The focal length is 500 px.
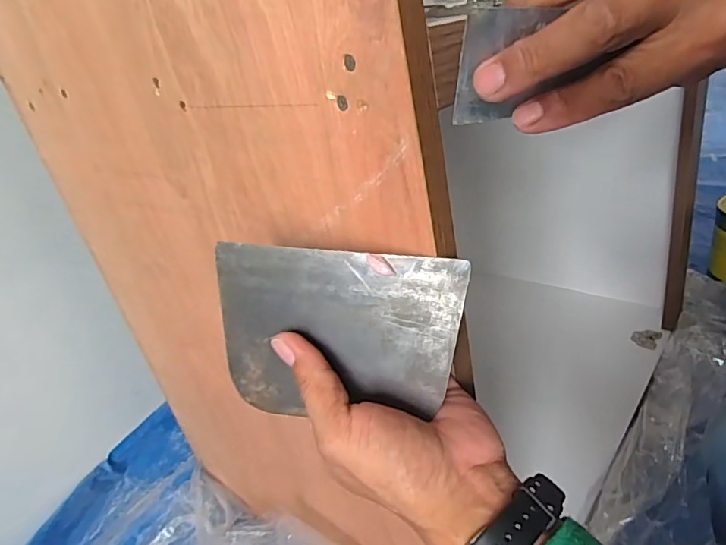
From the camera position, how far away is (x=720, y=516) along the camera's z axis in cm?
34.6

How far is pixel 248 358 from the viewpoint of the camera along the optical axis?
307 mm

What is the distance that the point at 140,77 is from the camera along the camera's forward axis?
39.3cm

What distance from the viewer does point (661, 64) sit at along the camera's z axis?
0.20 m

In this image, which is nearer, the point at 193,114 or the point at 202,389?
the point at 193,114

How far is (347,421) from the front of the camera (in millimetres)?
253

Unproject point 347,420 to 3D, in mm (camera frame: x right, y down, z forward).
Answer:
(-6, 74, 253)

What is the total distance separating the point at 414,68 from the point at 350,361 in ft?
0.53

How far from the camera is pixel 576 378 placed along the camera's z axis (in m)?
0.88

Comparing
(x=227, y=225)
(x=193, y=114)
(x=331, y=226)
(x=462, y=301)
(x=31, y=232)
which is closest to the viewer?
(x=462, y=301)

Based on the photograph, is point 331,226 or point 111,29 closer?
point 331,226

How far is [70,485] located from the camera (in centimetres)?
81.9

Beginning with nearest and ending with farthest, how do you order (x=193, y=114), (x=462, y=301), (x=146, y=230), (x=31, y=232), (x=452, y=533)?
(x=452, y=533) → (x=462, y=301) → (x=193, y=114) → (x=146, y=230) → (x=31, y=232)

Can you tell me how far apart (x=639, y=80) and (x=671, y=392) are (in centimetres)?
75.6

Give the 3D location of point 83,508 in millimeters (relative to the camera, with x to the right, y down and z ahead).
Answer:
(-410, 354, 817)

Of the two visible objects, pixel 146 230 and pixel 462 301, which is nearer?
pixel 462 301

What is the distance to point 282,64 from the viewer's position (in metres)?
0.28

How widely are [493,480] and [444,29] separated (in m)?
0.23

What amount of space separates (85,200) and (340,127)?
433 mm

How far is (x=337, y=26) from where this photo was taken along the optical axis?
242 millimetres

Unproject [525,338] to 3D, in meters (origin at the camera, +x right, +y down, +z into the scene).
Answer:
(0.336, 0.135, 0.977)

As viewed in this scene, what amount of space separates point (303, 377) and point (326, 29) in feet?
0.58

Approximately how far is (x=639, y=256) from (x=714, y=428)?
676 mm
